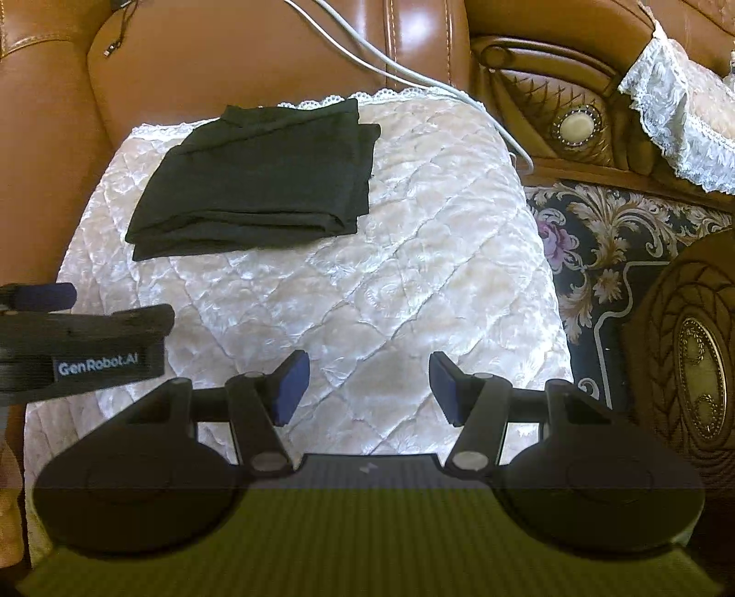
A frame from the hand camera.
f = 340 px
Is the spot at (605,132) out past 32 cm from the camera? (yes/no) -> Yes
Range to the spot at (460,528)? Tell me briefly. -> I'd estimate 4.0 cm.
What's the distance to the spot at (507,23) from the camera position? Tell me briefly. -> It's roughly 42.3 cm from the lens.
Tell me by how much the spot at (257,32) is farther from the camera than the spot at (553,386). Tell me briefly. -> Depth difference is 23.5 cm.
